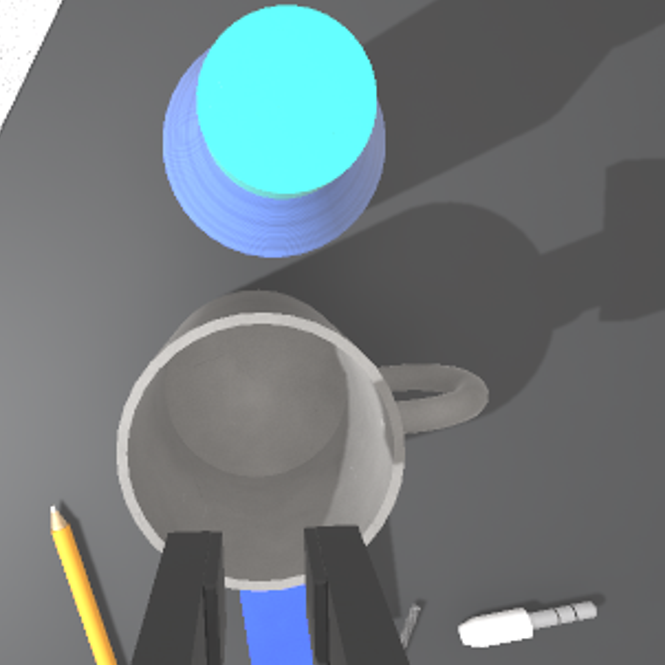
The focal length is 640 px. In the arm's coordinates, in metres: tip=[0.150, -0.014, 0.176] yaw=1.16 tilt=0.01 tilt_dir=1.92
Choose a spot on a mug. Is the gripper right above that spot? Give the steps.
Mug: at (274, 432)
Where the gripper would land: (255, 409)
Error right in the image ~ 0.008 m
Error up in the image ~ -0.011 m
Image right, in the arm's axes = (cos(yaw), sin(yaw)) = (cos(1.16), sin(1.16)) = (0.399, 0.917)
Image up, in the arm's axes = (-sin(yaw), cos(yaw)) = (-0.917, 0.399)
Move = error right * image right + error up * image up = 0.008 * (0.399, 0.917) + (-0.011) * (-0.917, 0.399) = (0.013, 0.003) m
New position = tip + move = (0.150, -0.014) + (0.013, 0.003) = (0.163, -0.011) m
Length of the move = sqrt(0.013**2 + 0.003**2) = 0.013 m
Lined up (within 0.02 m)? 0.013 < 0.02, so yes
